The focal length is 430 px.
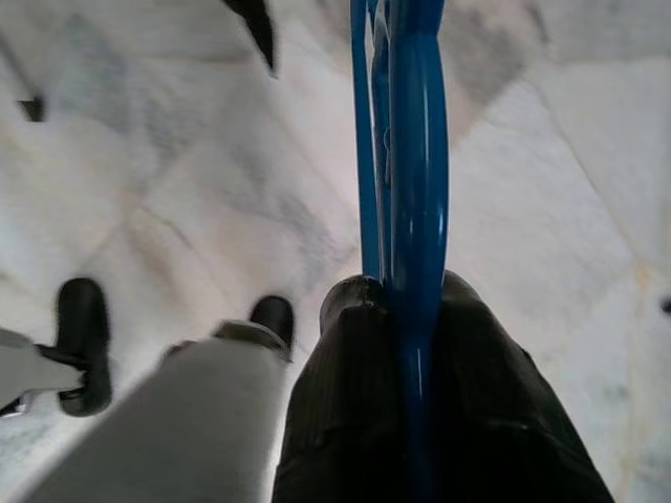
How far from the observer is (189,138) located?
0.626m

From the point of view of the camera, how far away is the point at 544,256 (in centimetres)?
65.2

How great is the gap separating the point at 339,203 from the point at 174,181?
0.814ft

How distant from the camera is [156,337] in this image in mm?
623

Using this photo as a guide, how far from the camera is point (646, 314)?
2.156 ft

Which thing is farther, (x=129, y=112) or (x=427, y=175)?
(x=129, y=112)

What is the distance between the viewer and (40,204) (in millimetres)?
615

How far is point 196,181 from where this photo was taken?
24.67 inches

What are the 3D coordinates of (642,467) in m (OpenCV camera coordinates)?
(0.480, 0.349, 0.655)

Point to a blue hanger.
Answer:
[404, 158]

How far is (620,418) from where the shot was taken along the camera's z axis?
2.147ft

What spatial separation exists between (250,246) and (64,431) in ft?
1.269

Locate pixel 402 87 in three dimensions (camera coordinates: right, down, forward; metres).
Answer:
(0.011, -0.027, 0.071)

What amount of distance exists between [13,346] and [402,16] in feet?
1.699

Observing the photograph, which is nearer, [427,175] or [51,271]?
[427,175]

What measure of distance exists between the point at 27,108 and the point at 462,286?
0.726m

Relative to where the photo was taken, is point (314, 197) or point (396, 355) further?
point (314, 197)

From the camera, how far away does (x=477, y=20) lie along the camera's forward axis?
649mm
